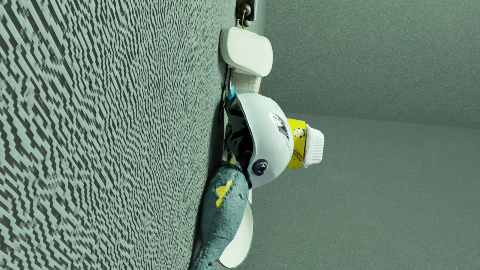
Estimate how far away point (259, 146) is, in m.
0.787
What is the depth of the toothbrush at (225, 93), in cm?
84.6
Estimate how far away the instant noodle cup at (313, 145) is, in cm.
124.6
